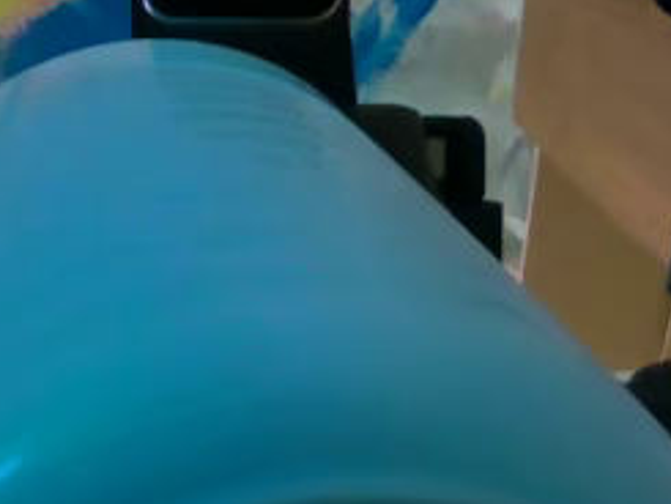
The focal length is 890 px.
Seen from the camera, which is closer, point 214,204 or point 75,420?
point 75,420

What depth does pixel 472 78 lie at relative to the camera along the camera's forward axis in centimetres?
106.6

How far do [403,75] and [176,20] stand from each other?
88.5cm

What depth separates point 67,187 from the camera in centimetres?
7.7

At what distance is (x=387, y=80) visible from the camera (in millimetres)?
1041

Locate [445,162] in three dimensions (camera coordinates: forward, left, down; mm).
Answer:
(212, -24, -21)

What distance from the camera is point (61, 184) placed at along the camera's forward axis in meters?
0.078

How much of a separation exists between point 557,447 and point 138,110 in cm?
5.4

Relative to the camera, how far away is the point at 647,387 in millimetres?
569

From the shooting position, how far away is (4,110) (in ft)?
0.321

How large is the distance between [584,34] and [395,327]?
0.890 meters

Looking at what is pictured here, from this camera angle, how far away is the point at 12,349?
5.9 cm

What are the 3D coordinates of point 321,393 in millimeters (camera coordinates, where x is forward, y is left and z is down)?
(53, 1, 8)

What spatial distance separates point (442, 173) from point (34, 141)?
135 millimetres

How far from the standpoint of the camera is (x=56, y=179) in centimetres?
7.9

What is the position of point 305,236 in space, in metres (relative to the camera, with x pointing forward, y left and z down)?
(0.069, 0.003, -0.001)

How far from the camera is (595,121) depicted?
0.893 m

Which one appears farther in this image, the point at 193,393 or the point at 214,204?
the point at 214,204

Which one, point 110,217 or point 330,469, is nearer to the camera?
point 330,469

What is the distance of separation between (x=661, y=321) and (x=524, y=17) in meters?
0.350

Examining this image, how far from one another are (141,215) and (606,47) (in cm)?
84.9
